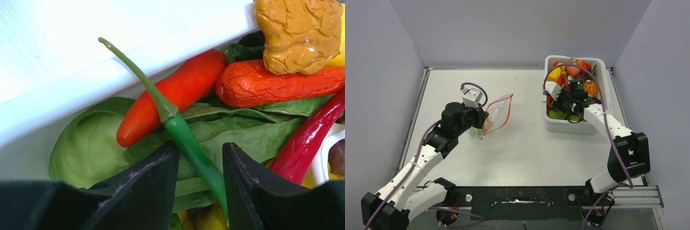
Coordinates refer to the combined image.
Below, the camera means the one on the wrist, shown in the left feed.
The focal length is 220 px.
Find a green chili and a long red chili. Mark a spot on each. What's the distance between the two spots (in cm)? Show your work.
Green chili: pixel (185, 134), depth: about 12.7 cm
Long red chili: pixel (315, 129), depth: about 18.7 cm
Gap across the image: about 10.6 cm
Depth gap = 18.7 - 12.7 = 6.0 cm
Distance = sqrt(gap across the image^2 + depth gap^2) = sqrt(10.6^2 + 6.0^2) = 12.2 cm
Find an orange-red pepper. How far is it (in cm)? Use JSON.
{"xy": [178, 91], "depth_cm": 14.5}
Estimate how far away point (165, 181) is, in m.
0.102
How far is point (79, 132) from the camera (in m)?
0.154
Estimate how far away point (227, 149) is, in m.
0.125
